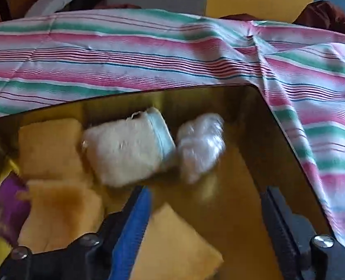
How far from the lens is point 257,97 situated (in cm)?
21.6

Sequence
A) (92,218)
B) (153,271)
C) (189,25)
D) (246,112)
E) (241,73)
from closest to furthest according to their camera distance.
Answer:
(153,271), (92,218), (246,112), (241,73), (189,25)

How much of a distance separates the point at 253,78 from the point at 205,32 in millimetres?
117

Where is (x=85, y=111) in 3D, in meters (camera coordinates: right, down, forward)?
(-0.079, -0.025, 0.219)

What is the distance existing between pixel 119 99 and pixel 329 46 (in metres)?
0.343

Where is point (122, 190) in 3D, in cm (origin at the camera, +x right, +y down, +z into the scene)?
(-4.5, 4.4, 21.4)

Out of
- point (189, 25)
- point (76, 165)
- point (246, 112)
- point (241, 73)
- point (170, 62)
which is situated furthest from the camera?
point (189, 25)

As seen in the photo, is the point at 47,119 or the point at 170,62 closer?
the point at 47,119

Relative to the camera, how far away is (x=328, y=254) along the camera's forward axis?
61mm

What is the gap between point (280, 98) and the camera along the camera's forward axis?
26.3cm

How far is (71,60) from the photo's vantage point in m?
0.327

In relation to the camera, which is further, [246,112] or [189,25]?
[189,25]

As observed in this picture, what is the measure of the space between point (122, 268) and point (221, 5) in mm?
878

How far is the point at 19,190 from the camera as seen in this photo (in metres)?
0.182

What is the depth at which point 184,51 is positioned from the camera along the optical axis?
33.5cm

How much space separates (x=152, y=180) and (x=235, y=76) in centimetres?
16.2

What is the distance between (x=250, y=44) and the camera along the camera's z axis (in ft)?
1.089

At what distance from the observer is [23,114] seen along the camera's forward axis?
0.681ft

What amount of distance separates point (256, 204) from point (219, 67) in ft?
0.592

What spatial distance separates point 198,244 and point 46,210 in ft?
0.354

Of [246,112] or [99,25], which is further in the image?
[99,25]

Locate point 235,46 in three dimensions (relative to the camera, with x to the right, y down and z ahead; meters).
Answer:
(0.088, -0.134, 0.334)

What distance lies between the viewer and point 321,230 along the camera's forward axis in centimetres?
14.5
